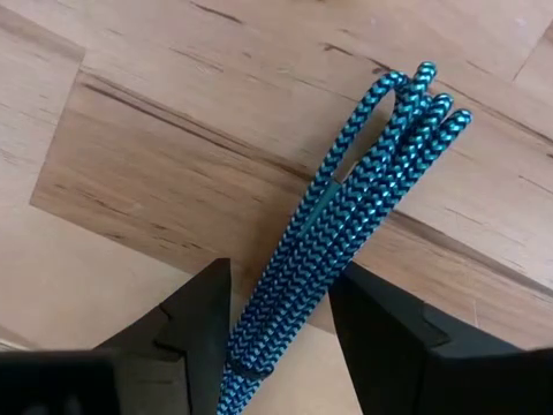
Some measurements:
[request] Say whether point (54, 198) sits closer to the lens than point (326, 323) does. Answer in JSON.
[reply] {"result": true}
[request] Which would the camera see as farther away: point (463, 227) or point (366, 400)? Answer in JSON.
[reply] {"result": "point (463, 227)"}
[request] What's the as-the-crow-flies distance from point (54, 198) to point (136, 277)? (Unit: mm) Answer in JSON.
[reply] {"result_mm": 30}
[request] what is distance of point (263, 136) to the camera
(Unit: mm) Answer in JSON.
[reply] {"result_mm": 96}
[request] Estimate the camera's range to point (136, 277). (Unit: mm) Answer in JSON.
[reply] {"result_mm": 103}
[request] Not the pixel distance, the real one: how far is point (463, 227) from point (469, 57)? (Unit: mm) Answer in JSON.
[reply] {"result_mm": 46}
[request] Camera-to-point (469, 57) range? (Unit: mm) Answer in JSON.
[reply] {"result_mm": 96}
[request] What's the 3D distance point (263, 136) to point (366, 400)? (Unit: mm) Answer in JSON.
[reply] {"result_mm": 66}
